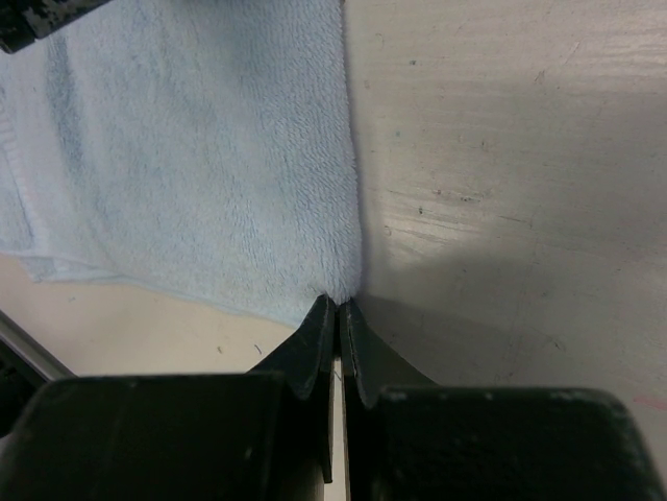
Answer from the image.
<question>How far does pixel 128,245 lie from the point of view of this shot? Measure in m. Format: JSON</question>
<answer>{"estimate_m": 0.229}</answer>
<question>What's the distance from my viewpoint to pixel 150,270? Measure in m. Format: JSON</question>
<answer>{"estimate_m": 0.225}</answer>
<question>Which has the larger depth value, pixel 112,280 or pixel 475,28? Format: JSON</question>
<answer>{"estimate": "pixel 112,280"}</answer>
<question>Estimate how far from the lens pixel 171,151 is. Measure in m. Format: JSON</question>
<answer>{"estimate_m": 0.184}</answer>
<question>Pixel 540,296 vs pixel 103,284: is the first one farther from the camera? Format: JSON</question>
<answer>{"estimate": false}</answer>
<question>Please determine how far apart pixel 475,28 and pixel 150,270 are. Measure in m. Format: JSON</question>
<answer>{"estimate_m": 0.197}</answer>
